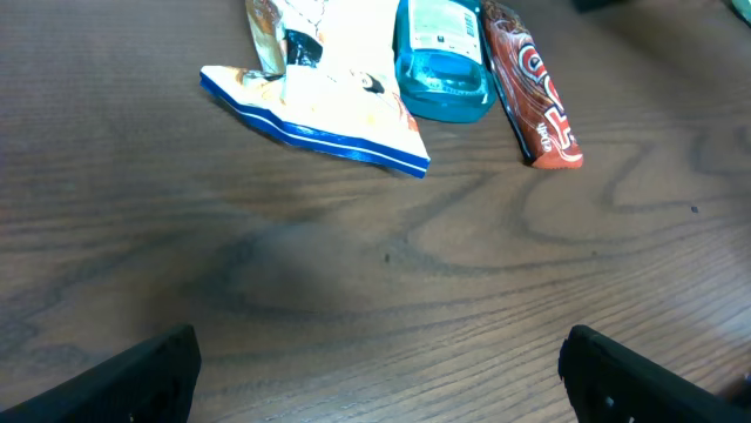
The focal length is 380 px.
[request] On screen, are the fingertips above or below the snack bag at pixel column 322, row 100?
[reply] below
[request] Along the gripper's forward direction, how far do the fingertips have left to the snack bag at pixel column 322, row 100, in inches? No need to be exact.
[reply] 6 inches
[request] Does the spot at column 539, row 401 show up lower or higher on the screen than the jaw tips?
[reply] lower
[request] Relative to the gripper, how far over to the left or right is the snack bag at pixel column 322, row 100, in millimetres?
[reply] left 32 millimetres
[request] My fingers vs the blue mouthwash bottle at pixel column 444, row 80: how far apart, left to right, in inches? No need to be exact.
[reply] right 2 inches
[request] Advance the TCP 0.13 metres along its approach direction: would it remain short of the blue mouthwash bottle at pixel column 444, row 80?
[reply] yes
